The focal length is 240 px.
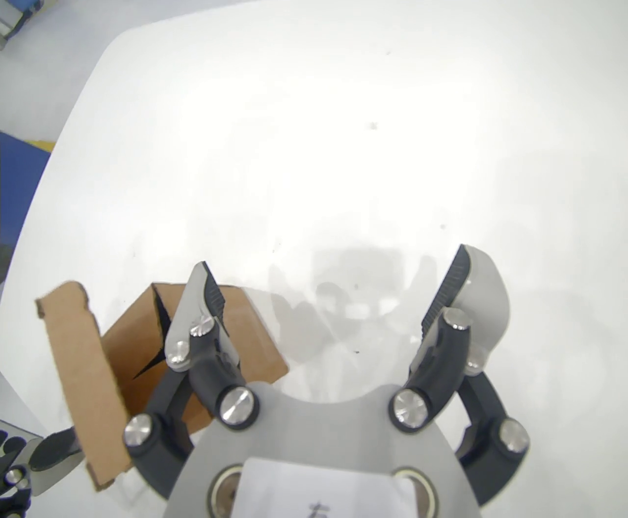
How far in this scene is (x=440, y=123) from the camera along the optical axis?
0.19 m

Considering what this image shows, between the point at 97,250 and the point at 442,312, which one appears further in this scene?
the point at 97,250

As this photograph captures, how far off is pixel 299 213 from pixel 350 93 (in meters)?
0.12

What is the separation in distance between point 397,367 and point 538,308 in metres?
0.10

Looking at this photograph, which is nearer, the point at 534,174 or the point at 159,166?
the point at 534,174

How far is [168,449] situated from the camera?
0.06m

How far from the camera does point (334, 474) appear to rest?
0.04m

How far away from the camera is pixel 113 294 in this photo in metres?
0.25

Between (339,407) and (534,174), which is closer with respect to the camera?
(339,407)

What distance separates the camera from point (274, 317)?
0.19m

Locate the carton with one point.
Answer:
(127, 352)

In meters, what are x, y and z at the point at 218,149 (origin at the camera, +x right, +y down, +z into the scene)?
(-0.109, -0.103, 0.247)

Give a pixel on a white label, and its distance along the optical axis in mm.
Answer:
(318, 496), 42 mm

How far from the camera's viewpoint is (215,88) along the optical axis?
268mm

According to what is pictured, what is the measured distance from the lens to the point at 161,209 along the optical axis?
9.94 inches

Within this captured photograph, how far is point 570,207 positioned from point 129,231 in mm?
400

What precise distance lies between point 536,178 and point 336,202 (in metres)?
0.14

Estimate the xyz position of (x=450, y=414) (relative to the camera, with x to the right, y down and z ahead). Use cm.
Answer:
(8.1, 10.6, 14.5)

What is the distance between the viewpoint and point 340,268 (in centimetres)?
18.5
